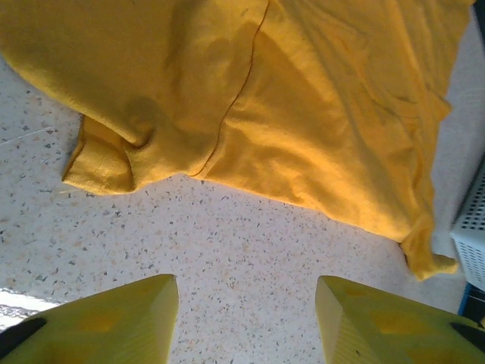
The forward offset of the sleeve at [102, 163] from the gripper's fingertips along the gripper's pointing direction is 10 cm.
